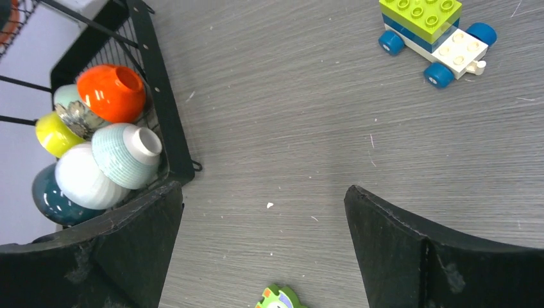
| the pale mint bowl @ column 127, row 145 lateral offset (inches) | 8 left |
| left/right shift for the white bowl @ column 87, row 187 (inches) | 11 left |
